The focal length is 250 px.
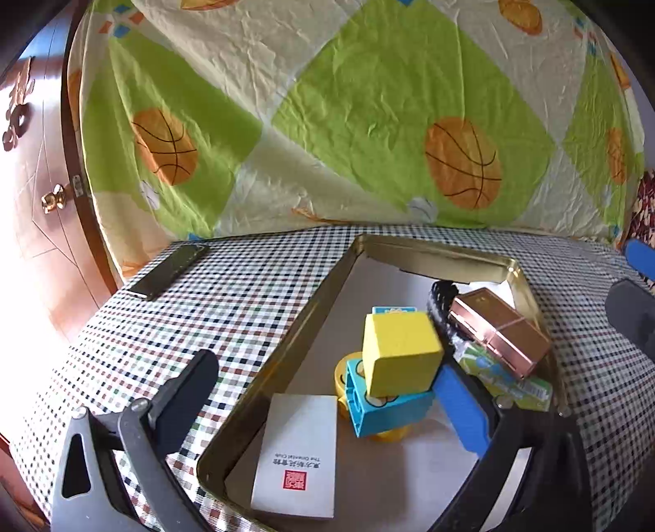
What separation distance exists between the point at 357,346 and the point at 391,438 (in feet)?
0.29

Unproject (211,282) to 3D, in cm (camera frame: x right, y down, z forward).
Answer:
(-15.1, 0.4, 32.6)

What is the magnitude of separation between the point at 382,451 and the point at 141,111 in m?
0.57

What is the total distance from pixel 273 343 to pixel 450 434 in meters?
0.17

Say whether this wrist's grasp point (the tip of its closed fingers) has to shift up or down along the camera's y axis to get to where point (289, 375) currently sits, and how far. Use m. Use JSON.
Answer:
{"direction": "down", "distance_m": 0.037}

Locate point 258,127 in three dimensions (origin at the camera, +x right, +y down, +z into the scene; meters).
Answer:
(-0.099, -0.245, 0.340)

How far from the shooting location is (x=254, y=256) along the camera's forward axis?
15.09 inches

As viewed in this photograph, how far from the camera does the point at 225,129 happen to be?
337 millimetres

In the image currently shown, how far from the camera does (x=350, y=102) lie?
0.975 ft

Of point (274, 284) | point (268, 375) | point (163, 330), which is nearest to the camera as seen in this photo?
point (268, 375)

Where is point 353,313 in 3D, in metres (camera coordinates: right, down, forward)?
(0.031, 0.032, 0.236)

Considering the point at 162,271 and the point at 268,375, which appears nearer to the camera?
the point at 268,375

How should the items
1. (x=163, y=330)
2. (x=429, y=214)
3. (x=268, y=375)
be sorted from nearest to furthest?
(x=268, y=375) < (x=163, y=330) < (x=429, y=214)

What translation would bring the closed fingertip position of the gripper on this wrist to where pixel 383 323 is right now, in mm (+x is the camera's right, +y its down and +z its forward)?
(27, -17, -30)

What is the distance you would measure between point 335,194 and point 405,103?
7.68 inches

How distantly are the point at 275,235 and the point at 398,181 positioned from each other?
0.23m

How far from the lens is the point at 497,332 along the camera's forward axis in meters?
0.12

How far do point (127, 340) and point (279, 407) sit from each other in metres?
0.23

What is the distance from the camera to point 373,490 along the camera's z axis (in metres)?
0.10

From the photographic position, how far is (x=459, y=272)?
0.867 feet

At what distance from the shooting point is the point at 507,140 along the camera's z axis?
0.946 feet

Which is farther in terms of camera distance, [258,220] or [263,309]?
[258,220]

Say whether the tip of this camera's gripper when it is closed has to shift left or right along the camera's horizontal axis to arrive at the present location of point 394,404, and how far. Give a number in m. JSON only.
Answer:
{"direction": "right", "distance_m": 0.032}

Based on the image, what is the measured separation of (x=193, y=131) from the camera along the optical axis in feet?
1.08

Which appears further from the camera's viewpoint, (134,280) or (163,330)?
(134,280)

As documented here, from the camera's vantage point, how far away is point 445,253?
26.1 centimetres

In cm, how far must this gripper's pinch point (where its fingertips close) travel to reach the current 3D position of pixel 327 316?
10.5
